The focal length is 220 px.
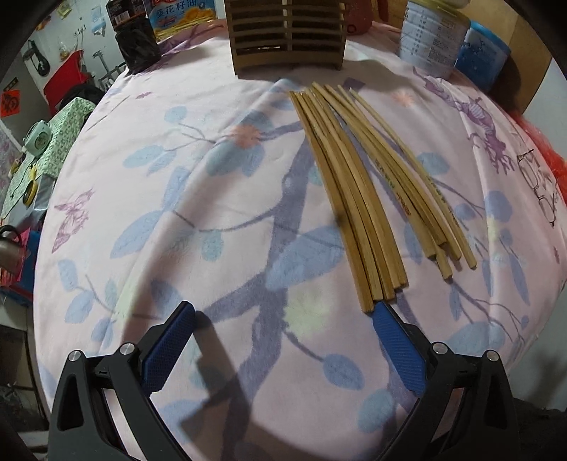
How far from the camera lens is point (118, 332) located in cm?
10.3

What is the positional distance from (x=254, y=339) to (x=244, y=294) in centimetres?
2.5

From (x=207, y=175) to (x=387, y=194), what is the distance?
0.422 ft

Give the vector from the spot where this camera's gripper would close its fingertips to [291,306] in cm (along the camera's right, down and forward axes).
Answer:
(0.4, 0.0, -1.6)

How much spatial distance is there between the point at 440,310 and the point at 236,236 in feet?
0.454

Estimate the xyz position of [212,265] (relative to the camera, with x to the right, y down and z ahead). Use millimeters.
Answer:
(-42, 14, 123)

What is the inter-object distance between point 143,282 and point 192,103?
19.3 cm

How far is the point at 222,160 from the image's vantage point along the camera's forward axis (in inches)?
5.88

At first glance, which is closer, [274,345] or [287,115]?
[274,345]

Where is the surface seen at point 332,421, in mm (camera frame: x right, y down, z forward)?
(25, 96, 85)

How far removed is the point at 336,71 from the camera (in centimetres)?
21.4

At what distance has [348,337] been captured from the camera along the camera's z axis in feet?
0.349

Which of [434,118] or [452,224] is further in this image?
[434,118]

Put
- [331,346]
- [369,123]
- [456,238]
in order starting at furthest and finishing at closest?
1. [369,123]
2. [456,238]
3. [331,346]

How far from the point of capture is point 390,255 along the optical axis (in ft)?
0.399

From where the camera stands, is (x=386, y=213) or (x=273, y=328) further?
(x=386, y=213)

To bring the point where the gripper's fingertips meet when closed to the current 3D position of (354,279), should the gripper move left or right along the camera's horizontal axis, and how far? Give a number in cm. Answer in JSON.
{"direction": "right", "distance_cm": 4.0}

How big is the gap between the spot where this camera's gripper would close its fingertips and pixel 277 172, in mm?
85

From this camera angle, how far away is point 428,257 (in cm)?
12.3

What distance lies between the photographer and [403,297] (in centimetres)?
11.4

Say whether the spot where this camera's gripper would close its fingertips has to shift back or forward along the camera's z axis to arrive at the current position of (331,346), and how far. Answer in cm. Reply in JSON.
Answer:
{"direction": "back", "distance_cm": 2.6}

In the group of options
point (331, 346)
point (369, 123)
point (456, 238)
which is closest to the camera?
point (331, 346)

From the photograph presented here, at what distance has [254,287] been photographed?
0.389ft

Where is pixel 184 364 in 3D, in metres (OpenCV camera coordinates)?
(-0.057, 0.070, 0.100)

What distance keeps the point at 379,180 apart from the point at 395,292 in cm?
8.1

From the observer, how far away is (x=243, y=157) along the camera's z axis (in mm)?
152

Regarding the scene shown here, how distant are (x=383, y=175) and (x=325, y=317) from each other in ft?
0.364
